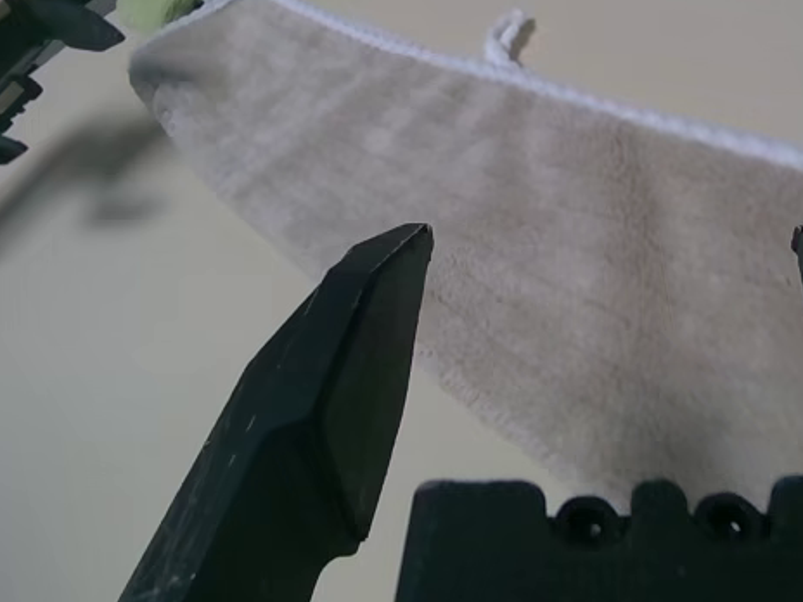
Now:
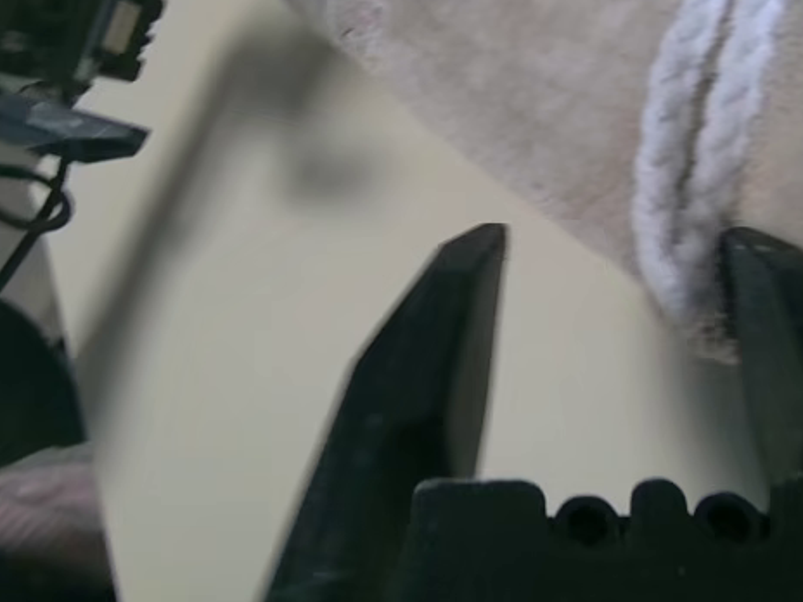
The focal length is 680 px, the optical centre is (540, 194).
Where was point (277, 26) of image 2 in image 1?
[121, 117]
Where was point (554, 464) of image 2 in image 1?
[189, 368]
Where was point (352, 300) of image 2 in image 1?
[106, 290]
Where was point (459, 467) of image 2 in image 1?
on the gripper
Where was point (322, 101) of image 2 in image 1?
[134, 169]
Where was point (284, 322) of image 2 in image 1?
[52, 306]
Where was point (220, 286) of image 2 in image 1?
[10, 285]
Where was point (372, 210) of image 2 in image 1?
[141, 237]
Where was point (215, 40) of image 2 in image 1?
[69, 119]
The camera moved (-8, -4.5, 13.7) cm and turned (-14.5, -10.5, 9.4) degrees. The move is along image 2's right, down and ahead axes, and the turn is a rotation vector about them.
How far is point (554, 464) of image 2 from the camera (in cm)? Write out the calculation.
Same point in image 1: (189, 368)
Lens distortion: small
Corrected for the turn = (189, 368) rotated by (14.5, 10.5, -9.4) degrees = (360, 226)
Parallax in y = 226 − 464 = -238 px
Pixels from centre = 226 − 194 = 32 px
Depth = (focal length × move down − pixels from centre × move ahead) ÷ parallax = (680 × (-4.5) − 32 × 13.7) ÷ (-238) = (-3060 − 438.4) ÷ (-238) = -3498.4 ÷ (-238) = 14.7 cm
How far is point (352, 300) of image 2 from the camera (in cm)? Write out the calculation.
Same point in image 1: (106, 290)
Lens distortion: small
Corrected for the turn = (106, 290) rotated by (14.5, 10.5, -9.4) degrees = (274, 170)
Parallax in y = 170 − 300 = -130 px
Pixels from centre = 170 − 194 = -24 px
Depth = (focal length × move down − pixels from centre × move ahead) ÷ parallax = (680 × (-4.5) − (-24) × 13.7) ÷ (-130) = (-3060 − (-328.8)) ÷ (-130) = -2731.2 ÷ (-130) = 21.0 cm
